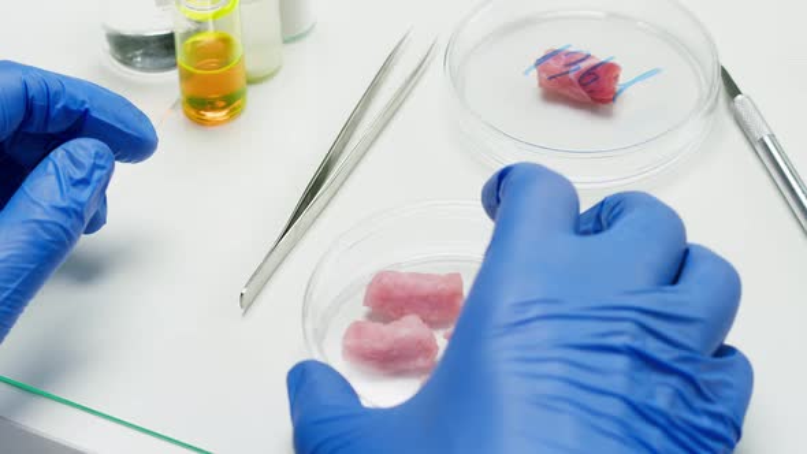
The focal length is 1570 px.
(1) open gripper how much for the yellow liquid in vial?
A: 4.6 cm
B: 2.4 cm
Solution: B
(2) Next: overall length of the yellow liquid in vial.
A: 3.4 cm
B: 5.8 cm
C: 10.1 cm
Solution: A
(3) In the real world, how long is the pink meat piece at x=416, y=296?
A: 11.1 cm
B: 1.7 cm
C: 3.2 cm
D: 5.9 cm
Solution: C
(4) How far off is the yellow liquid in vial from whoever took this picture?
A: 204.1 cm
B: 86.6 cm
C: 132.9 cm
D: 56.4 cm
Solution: D
